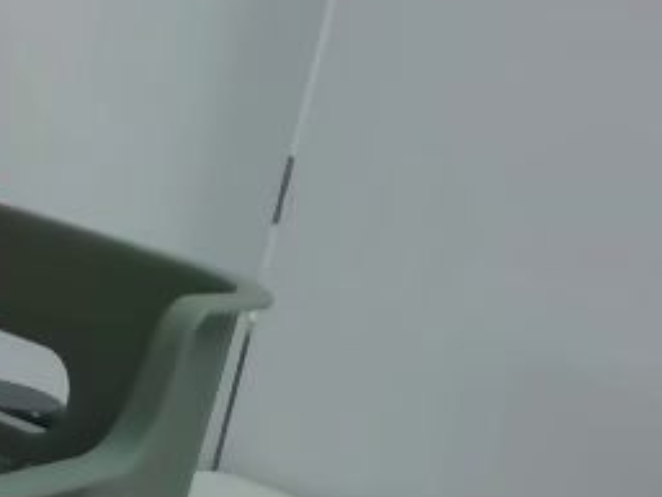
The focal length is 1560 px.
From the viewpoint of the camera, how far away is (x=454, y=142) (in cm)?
96.7

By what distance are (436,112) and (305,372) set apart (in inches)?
7.09

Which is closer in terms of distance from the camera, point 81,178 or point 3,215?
point 3,215

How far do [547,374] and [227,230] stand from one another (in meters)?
0.208

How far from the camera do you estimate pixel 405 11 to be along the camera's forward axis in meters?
0.978

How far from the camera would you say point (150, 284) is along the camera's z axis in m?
0.443

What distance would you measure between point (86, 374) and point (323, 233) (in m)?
0.546

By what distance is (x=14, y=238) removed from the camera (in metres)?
0.468

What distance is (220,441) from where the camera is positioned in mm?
1012

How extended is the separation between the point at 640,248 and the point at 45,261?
1.766ft

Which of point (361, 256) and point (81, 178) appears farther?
point (361, 256)

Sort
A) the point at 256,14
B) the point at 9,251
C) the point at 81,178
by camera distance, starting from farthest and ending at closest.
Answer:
1. the point at 256,14
2. the point at 81,178
3. the point at 9,251

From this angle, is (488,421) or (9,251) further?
(488,421)

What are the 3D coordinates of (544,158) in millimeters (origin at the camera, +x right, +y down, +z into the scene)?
(124, -52, 950)

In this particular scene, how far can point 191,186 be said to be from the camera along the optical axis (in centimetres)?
89.4

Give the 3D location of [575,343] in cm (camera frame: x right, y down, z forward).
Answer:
(14.3, 5.7, 94.4)

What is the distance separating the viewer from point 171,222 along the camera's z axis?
0.883 meters

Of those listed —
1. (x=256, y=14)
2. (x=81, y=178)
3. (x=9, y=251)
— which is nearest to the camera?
(x=9, y=251)

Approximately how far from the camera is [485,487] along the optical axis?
960mm

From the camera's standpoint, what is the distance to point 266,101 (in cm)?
94.9

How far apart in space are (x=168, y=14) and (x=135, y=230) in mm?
116

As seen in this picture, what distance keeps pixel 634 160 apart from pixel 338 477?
26.1 cm

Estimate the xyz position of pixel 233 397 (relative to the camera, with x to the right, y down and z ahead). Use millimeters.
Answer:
(-63, 97, 1012)
